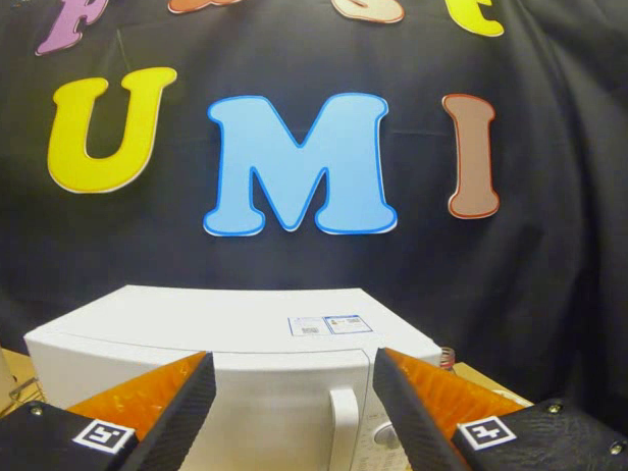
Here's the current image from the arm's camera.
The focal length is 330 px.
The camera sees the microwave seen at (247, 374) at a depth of 252 millimetres.
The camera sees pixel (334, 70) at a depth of 591 millimetres.
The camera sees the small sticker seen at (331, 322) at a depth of 363 millimetres.
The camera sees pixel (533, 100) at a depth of 631 millimetres.
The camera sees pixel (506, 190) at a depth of 631 millimetres.
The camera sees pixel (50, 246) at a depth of 532 millimetres.
